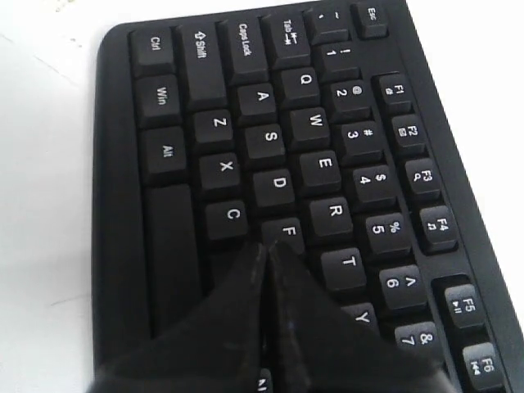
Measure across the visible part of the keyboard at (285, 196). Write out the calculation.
Real span ≈ 14.7 cm
Edges: (93, 196), (473, 196)
Span in pixels = 473 − 93 = 380 px
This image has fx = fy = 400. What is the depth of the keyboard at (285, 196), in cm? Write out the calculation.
Depth = focal length × real span ÷ span in pixels = 400 × 14.7 ÷ 380 = 15.5 cm
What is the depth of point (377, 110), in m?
0.168
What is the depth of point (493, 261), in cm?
14.9
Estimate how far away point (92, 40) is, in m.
0.193
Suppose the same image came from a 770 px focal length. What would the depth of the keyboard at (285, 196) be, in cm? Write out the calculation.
Depth = focal length × real span ÷ span in pixels = 770 × 14.7 ÷ 380 = 29.8 cm
